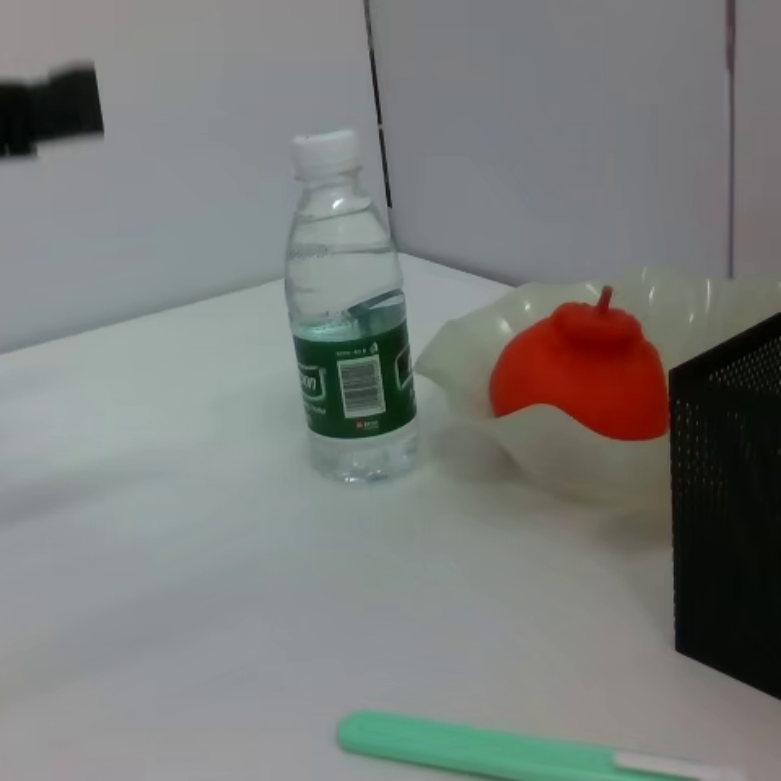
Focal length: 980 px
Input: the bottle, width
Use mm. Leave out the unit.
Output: 58
